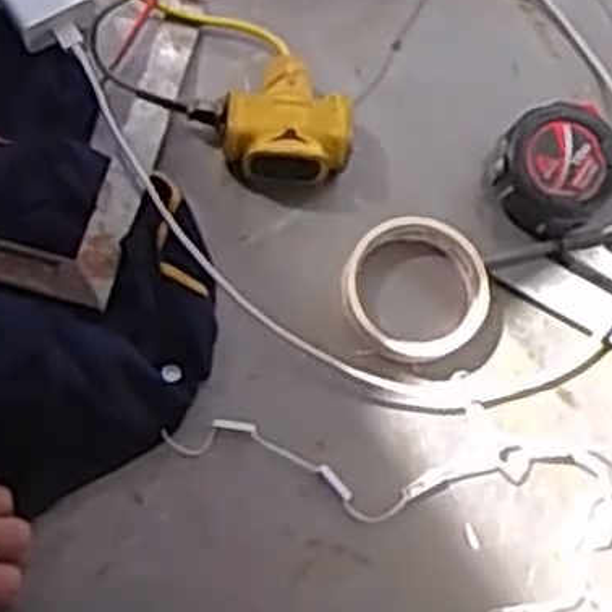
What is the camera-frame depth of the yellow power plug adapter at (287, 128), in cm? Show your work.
Opposite edges: (220, 120), (353, 120)
True span across the line of sight ≈ 8.7 cm
Apparent span = 353 - 220 = 133 px
Focal length ≈ 1150 px
Distance from the camera = focal length * true span / apparent span = 1150 * 8.7 / 133 = 75.2 cm
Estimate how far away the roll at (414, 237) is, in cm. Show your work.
Opposite edges: (415, 215), (415, 368)
True span across the line of sight ≈ 9.6 cm
Apparent span = 368 - 215 = 153 px
Distance from the camera = focal length * true span / apparent span = 1150 * 9.6 / 153 = 72.2 cm
